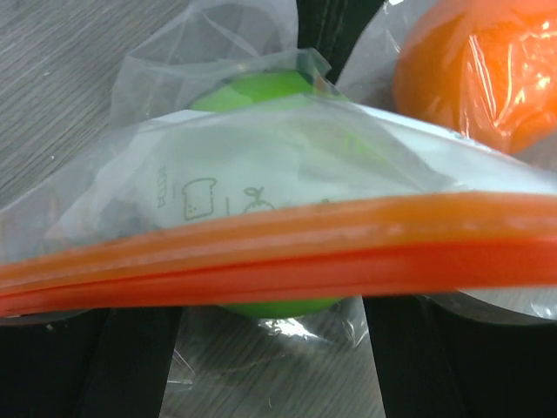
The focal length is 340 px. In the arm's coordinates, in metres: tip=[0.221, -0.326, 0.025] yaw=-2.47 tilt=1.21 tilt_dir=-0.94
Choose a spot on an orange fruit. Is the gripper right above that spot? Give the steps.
Orange fruit: at (476, 69)
Going straight down, the gripper lands at: (271, 253)
Error right in the picture ≈ 0.073 m
Error up in the picture ≈ 0.062 m
Picture right, in the arm's axes = (cos(yaw), sin(yaw)) = (cos(-2.47), sin(-2.47)) = (-0.783, -0.622)
Picture up, in the arm's axes = (-sin(yaw), cos(yaw)) = (0.622, -0.783)
Move = error right × picture right + error up × picture up = 0.073 × (-0.783, -0.622) + 0.062 × (0.622, -0.783) = (-0.019, -0.094) m
Goal = tip + move = (0.221, -0.326) + (-0.019, -0.094) = (0.202, -0.420) m
Distance to move = √((-0.019)² + (-0.094)²) = 0.096 m
Lined up (within 0.02 m)? 0.096 ≥ 0.02, so no
